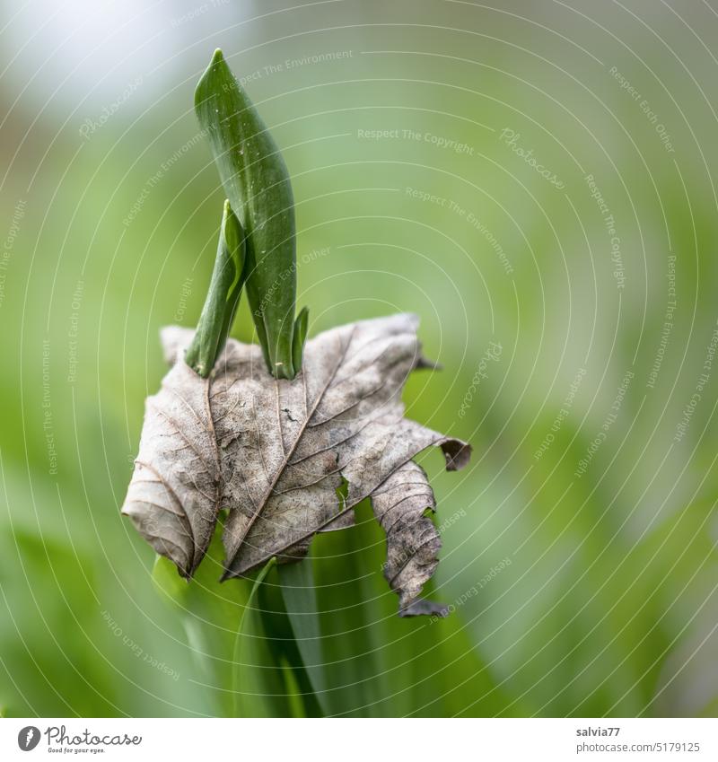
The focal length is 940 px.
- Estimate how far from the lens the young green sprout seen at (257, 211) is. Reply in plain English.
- Looks like 19.2cm.
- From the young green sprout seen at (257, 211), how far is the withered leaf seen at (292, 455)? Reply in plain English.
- That's roughly 5.1cm.
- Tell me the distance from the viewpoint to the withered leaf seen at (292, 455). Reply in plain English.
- About 19.9cm from the camera.
